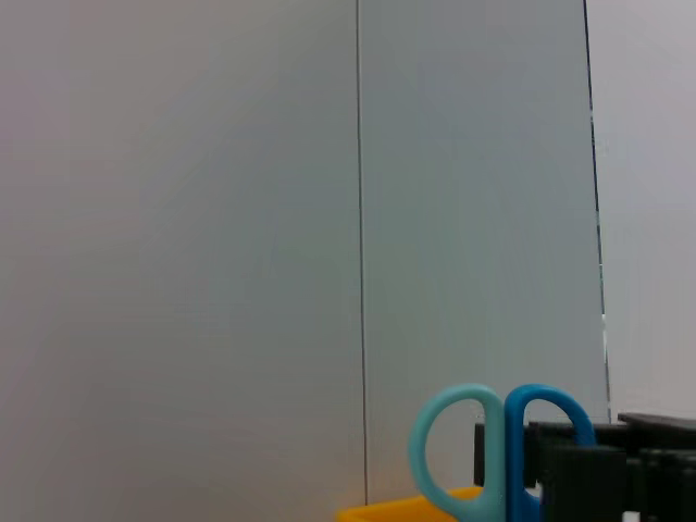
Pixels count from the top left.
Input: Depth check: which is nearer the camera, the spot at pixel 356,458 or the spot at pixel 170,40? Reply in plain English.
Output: I'd say the spot at pixel 170,40.
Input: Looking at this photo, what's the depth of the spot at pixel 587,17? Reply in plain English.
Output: The depth is 81 cm.
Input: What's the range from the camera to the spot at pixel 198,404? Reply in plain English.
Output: Roughly 41 cm from the viewpoint.
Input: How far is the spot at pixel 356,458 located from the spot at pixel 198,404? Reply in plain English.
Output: approx 14 cm
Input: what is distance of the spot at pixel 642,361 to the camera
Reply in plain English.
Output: Depth: 74 cm.
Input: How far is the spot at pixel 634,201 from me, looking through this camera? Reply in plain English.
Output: 76 cm.
